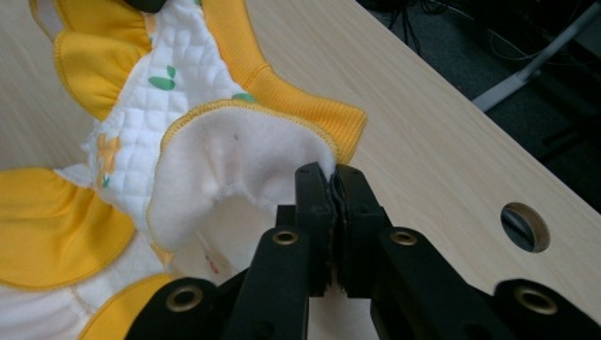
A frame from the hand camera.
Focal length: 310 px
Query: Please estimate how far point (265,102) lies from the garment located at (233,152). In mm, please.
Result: That's roughly 34 mm.
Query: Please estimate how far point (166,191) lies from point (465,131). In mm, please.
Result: That's roughly 334 mm.
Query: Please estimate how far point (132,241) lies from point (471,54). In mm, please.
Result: That's roughly 1679 mm.
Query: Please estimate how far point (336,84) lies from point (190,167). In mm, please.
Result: That's roughly 266 mm.
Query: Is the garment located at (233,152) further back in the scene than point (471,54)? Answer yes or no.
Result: No.
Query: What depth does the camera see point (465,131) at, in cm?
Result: I'd estimate 34.2 cm.
